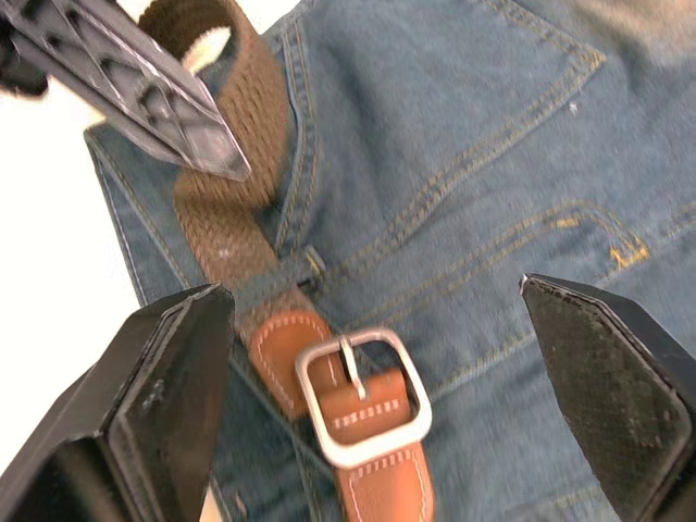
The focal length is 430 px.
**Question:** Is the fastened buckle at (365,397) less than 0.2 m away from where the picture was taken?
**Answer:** yes

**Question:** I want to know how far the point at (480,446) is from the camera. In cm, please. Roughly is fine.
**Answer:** About 17 cm from the camera.

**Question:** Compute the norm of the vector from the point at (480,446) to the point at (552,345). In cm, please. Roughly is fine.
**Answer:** It's about 10 cm.

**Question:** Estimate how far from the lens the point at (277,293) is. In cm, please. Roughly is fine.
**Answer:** It's about 18 cm away.

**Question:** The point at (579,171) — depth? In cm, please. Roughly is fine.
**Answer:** 21 cm.

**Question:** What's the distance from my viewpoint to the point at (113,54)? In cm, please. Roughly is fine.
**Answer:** Roughly 12 cm.

